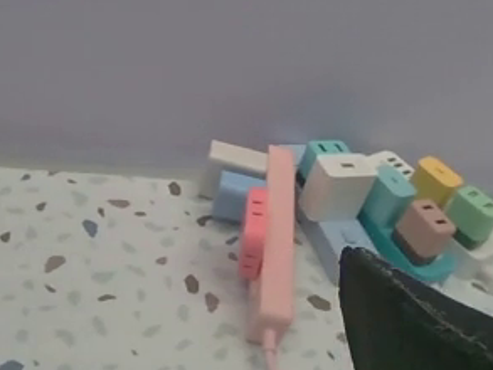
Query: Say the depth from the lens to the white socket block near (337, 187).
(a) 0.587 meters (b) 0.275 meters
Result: (a) 0.587 meters
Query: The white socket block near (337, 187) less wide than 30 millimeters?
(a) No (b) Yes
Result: (a) No
